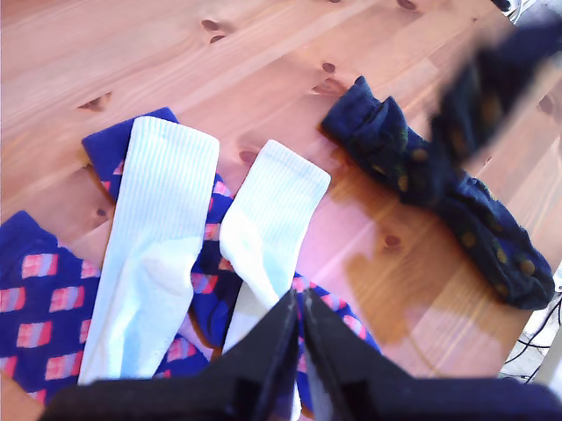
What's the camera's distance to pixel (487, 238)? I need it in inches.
15.2 in
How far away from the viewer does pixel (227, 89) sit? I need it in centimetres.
37.9 cm
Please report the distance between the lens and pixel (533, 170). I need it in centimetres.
47.7 cm
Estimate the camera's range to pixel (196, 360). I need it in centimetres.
27.2 cm
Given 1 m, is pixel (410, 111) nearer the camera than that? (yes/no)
yes
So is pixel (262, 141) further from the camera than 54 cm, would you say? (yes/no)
no
